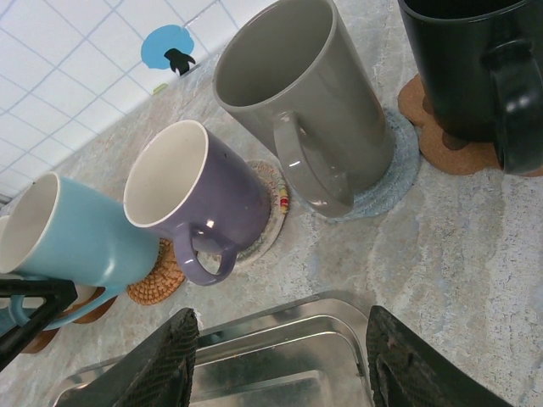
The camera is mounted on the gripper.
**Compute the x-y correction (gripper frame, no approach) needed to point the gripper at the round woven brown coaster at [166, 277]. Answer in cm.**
11.0 cm to the left, then 13.3 cm down.

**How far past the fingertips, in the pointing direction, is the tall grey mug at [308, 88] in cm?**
About 9.8 cm.

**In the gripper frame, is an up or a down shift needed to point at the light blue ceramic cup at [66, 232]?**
Down.

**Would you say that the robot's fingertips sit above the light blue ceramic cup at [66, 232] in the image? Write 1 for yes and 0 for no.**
0.

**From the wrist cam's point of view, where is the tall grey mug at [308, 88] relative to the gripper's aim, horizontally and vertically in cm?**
1.3 cm to the right, then 5.3 cm up.

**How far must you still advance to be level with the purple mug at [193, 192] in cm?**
About 12.1 cm.

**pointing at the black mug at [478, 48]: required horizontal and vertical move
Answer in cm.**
8.9 cm to the right, then 7.1 cm up.

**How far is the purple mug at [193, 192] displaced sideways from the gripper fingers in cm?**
5.5 cm to the left.

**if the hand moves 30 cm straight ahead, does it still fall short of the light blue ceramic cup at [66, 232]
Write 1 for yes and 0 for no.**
0

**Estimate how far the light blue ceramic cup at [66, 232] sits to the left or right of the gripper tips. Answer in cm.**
15.4 cm to the left.

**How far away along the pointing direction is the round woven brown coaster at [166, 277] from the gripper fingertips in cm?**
About 18.8 cm.

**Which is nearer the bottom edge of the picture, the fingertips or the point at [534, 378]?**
The point at [534, 378].

